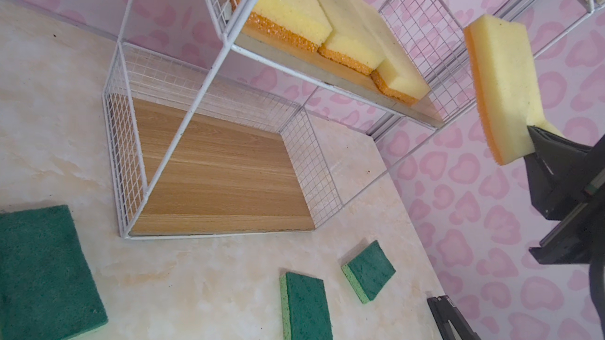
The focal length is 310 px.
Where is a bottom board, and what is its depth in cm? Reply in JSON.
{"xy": [227, 187], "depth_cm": 45.0}
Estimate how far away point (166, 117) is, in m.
0.44
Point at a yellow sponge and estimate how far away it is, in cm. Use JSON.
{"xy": [507, 90], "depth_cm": 25.8}
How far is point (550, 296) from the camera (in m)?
0.64
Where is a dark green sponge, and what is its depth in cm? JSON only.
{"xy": [370, 271], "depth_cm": 55.9}
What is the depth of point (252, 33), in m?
0.20
